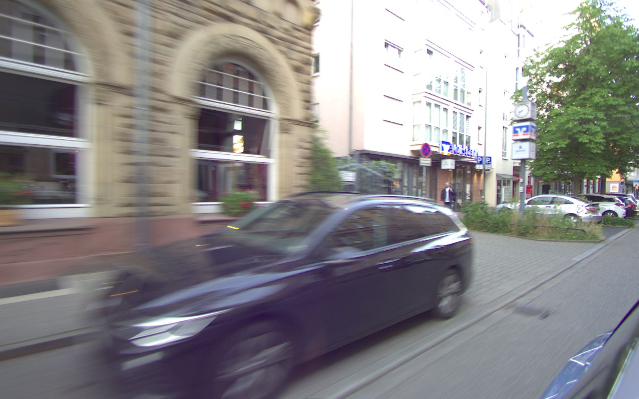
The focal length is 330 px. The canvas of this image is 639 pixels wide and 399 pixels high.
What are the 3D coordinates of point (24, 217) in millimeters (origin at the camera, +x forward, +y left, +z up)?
(4505, 3969, -285)

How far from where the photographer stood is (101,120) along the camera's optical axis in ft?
15.8

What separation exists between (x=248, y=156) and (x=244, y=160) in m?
0.12

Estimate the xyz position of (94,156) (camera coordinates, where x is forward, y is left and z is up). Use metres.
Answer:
(4.81, 3.22, 0.55)

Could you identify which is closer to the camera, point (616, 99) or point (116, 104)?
point (116, 104)

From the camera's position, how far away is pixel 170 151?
539 centimetres

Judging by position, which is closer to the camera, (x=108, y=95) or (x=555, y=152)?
(x=108, y=95)

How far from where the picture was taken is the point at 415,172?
19.5 m

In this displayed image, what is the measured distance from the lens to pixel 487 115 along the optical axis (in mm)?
25078

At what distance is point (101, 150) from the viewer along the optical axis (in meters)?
4.83

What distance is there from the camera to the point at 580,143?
16934mm

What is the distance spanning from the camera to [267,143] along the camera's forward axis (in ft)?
24.5

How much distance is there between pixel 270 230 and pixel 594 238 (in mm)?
11483

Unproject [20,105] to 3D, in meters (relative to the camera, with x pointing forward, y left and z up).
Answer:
(8.10, 7.23, 2.14)

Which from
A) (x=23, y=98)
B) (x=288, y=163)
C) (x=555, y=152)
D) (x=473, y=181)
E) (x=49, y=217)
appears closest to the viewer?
(x=49, y=217)

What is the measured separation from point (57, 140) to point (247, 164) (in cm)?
401

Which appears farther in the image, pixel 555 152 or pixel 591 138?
pixel 555 152

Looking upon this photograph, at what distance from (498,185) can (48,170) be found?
26.5 meters

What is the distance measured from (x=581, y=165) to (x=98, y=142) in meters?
19.5

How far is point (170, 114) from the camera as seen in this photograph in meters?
5.38

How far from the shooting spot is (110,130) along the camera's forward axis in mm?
4850

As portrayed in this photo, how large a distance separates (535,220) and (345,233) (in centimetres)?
915

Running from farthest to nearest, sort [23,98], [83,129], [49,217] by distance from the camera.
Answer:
[23,98]
[83,129]
[49,217]
